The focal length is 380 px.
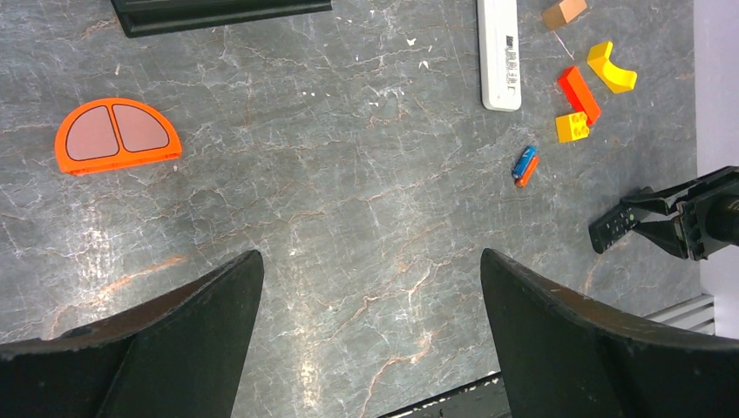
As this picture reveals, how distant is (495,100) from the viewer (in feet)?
1.28

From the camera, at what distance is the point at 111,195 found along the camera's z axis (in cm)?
24.6

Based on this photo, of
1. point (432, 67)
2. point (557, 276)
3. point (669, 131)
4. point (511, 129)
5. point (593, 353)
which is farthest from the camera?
point (669, 131)

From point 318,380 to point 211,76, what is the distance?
25.6cm

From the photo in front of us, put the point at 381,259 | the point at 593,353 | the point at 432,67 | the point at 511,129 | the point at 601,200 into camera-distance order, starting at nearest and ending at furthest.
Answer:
1. the point at 593,353
2. the point at 381,259
3. the point at 432,67
4. the point at 511,129
5. the point at 601,200

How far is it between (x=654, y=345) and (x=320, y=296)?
0.917 ft

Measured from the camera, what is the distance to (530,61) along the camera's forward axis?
0.44m

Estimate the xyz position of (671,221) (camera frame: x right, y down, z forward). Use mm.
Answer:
(368, 14, 463)

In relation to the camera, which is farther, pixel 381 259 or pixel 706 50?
pixel 706 50

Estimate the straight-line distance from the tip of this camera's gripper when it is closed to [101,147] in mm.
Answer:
180

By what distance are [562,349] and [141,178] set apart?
0.27 meters

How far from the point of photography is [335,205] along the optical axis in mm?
323

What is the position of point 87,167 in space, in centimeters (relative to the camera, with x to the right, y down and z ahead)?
(-16.7, -2.5, 21.6)

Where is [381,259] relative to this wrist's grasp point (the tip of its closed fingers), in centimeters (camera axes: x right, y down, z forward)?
(0.7, 2.7, 19.6)

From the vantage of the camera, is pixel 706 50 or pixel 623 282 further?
pixel 706 50

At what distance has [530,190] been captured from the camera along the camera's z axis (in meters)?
0.44

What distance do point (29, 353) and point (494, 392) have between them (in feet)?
1.46

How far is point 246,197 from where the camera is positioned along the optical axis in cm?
28.8

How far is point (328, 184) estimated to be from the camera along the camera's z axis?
0.32m

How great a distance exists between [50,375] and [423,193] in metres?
0.33

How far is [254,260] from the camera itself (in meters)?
0.14

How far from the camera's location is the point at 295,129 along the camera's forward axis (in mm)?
306

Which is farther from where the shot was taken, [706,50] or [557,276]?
[706,50]

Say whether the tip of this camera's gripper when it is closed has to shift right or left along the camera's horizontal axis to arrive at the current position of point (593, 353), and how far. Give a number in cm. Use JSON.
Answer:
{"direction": "right", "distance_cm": 4.4}

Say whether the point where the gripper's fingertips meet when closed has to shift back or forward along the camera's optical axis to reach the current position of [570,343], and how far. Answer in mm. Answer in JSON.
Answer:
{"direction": "back", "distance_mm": 69}

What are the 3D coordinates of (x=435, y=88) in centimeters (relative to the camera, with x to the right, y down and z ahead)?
(5.9, -12.1, 37.4)
